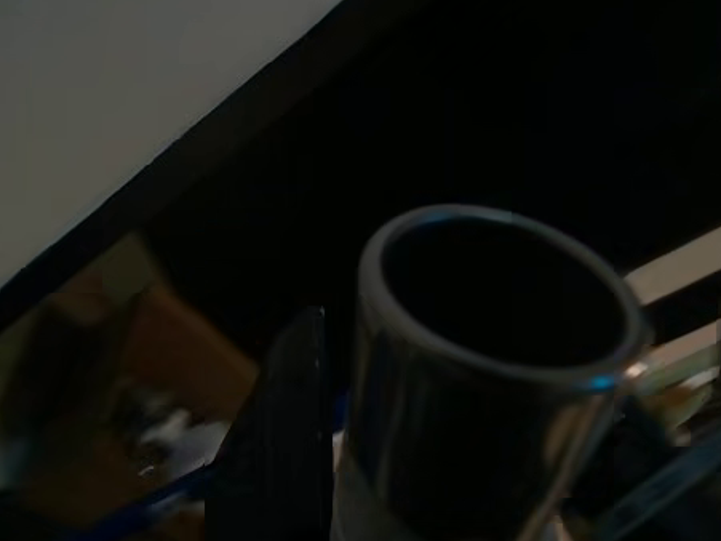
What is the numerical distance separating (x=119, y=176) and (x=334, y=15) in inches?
5.78

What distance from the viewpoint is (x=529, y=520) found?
0.205 ft

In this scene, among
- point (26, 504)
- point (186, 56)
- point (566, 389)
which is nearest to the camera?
point (566, 389)

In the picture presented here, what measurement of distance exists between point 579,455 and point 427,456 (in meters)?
0.015

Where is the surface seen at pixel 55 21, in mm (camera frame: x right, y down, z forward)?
(-126, -103, 252)

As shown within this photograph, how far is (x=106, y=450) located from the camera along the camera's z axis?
80.2 centimetres

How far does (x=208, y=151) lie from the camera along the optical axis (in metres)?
0.312

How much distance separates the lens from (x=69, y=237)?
1.130 ft

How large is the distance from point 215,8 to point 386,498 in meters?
0.271

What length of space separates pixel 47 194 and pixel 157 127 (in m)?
0.076

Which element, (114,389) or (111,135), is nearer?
(111,135)

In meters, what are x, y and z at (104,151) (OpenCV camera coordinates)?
(-0.135, -0.063, 0.327)

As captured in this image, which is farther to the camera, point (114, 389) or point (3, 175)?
point (114, 389)

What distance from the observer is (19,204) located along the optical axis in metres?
0.336

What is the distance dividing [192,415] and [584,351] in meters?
0.872

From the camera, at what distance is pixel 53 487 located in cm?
79.1

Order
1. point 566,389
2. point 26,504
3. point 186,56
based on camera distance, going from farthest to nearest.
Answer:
point 26,504 → point 186,56 → point 566,389

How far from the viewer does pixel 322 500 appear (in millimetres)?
73

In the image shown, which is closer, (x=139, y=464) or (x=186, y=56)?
(x=186, y=56)

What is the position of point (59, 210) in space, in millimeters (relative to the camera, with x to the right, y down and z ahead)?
(-170, -34, 349)

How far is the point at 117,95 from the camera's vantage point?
30.4 centimetres

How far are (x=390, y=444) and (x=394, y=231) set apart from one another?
2.3cm

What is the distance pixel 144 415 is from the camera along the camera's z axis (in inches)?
33.16
